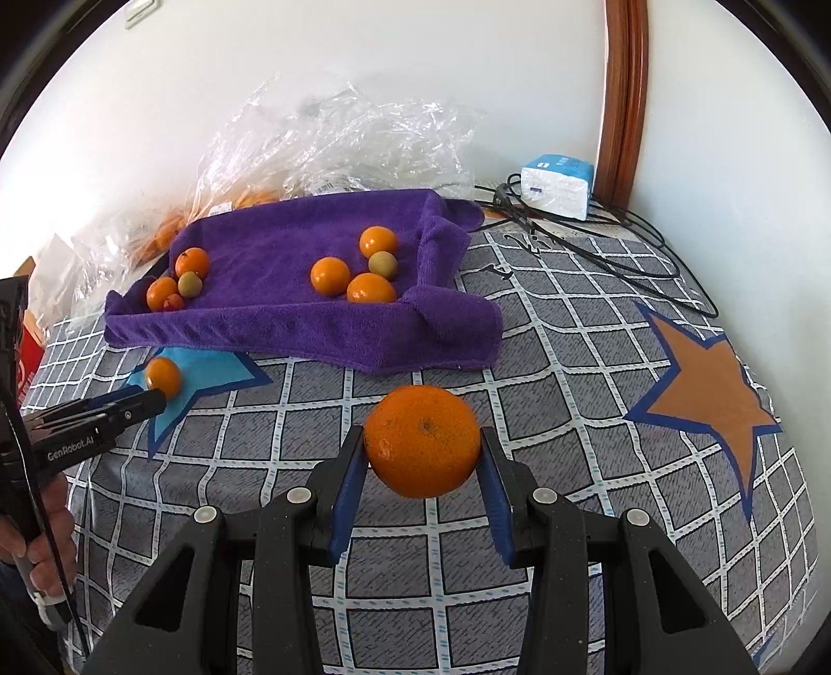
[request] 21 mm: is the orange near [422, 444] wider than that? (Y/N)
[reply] Y
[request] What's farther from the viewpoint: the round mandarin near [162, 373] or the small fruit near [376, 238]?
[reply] the small fruit
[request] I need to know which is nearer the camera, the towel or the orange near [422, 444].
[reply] the orange
